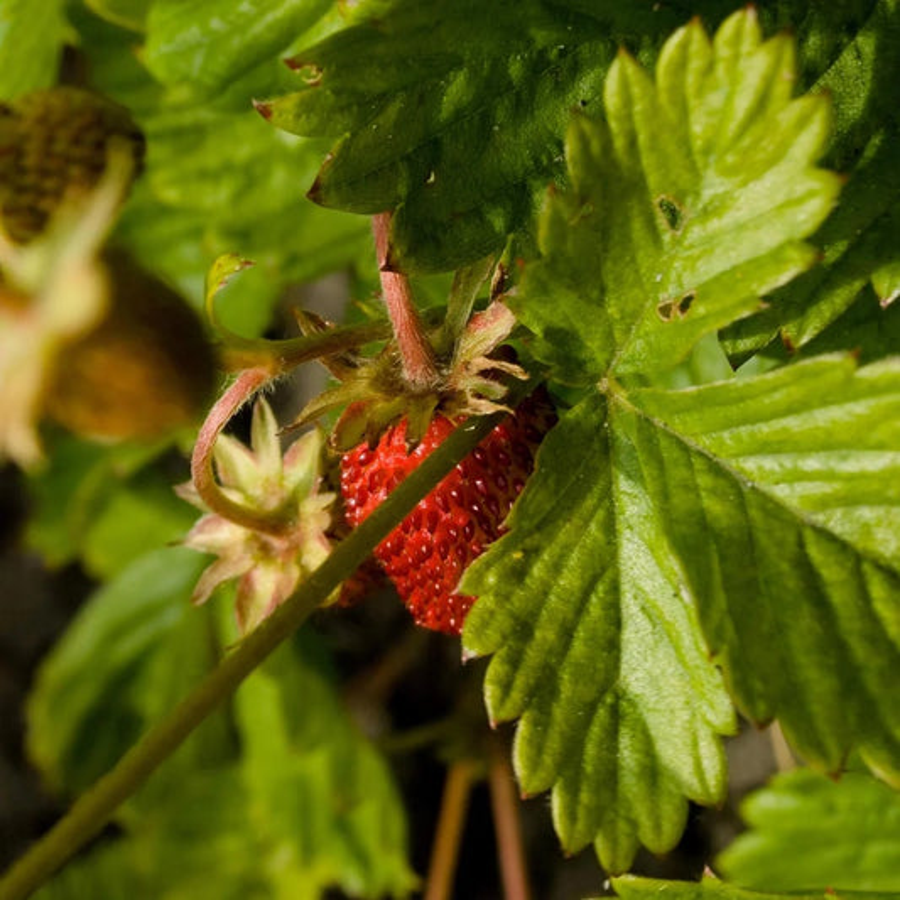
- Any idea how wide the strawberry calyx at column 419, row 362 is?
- 1.4 centimeters
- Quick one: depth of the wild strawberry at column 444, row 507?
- 12.1 centimeters
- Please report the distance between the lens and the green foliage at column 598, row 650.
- 11.7 centimeters
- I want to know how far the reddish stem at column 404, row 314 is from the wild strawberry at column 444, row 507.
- 1.2 centimeters
